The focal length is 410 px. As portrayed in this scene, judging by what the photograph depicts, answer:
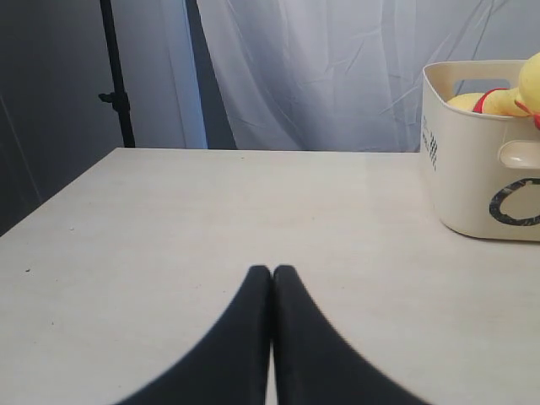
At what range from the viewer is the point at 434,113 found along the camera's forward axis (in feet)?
1.540

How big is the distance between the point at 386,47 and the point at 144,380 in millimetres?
656

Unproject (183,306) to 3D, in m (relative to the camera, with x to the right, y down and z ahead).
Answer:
(-0.080, 0.116, 0.392)

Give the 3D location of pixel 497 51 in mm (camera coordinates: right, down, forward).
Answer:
(385, -224, 708)

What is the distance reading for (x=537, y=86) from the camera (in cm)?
29.1

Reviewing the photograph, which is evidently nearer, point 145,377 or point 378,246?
point 145,377

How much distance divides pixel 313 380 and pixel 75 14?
117.6 cm

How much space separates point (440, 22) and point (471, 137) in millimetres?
390

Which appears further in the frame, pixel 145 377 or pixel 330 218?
pixel 330 218

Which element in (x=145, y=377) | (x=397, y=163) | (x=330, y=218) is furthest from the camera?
(x=397, y=163)

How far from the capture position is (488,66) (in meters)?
0.584

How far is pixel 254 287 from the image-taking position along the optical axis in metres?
0.100

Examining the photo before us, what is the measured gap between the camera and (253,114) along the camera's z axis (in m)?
0.972

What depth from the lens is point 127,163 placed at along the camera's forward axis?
2.304ft

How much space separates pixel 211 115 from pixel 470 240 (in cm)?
72.0

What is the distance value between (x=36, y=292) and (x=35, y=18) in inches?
36.43

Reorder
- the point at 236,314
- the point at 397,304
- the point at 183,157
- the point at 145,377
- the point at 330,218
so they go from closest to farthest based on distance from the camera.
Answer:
the point at 236,314 → the point at 145,377 → the point at 397,304 → the point at 330,218 → the point at 183,157

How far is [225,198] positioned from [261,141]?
455mm

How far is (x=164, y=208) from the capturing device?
0.557 metres

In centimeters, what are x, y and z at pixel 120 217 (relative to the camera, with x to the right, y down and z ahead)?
(-19.4, 4.4, 54.3)

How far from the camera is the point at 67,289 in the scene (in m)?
0.424

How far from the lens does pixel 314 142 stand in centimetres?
92.4

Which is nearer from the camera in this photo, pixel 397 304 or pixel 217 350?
pixel 217 350
